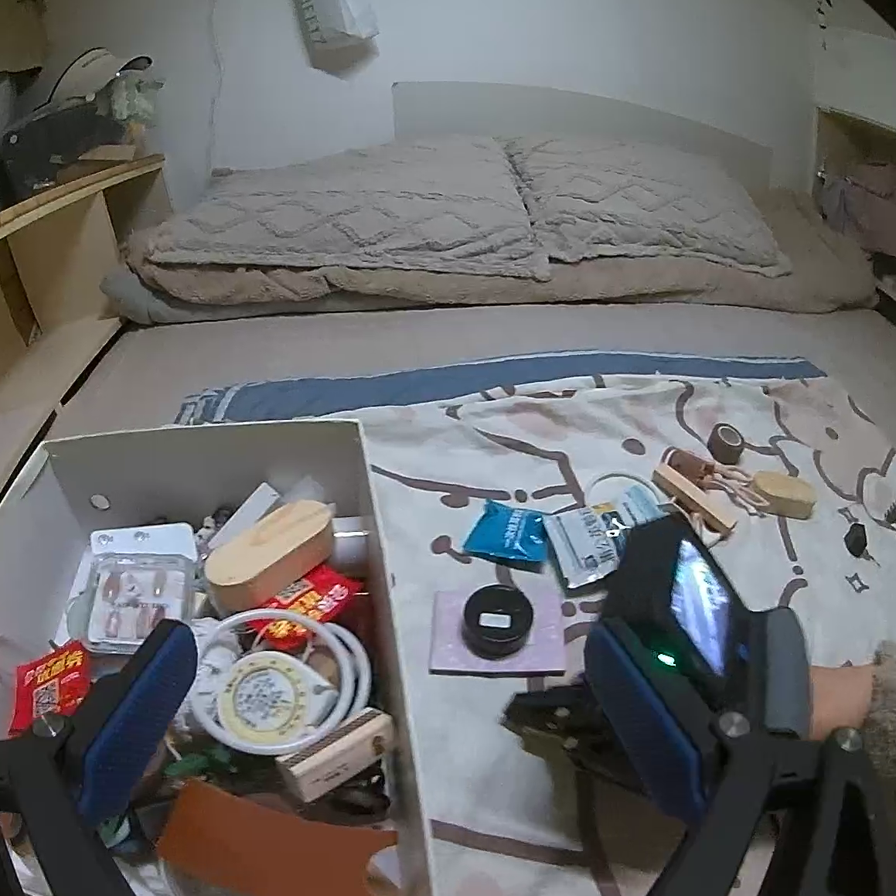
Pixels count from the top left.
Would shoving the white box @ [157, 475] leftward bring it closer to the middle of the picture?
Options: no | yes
no

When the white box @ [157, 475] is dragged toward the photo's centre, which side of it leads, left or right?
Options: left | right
right

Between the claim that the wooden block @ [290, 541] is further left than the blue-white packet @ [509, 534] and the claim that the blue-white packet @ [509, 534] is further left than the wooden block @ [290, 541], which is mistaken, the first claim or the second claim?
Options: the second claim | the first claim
the second claim

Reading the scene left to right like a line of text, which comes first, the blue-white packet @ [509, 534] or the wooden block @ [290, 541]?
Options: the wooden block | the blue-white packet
the wooden block

